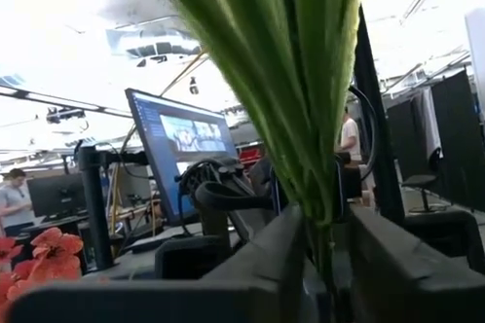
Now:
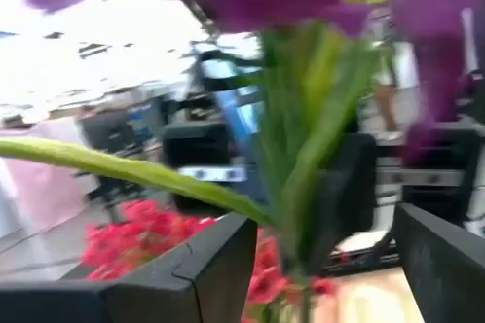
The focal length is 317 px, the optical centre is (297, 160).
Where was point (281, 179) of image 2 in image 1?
moved
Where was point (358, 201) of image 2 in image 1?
moved
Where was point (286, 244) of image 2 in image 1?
moved
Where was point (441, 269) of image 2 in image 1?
on the gripper
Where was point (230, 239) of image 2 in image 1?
on the gripper
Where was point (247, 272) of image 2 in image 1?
on the gripper
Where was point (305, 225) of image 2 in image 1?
moved
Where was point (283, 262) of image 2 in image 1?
moved
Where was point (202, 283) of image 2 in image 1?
on the gripper
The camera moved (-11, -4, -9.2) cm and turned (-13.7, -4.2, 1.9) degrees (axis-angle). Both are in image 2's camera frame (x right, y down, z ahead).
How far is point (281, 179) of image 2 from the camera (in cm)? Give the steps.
Match in image 1: it moved, so can't triangulate
Estimated depth ≈ 12.4 cm
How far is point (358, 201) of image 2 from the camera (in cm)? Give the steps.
Match in image 1: it moved, so can't triangulate
Estimated depth ≈ 16.7 cm
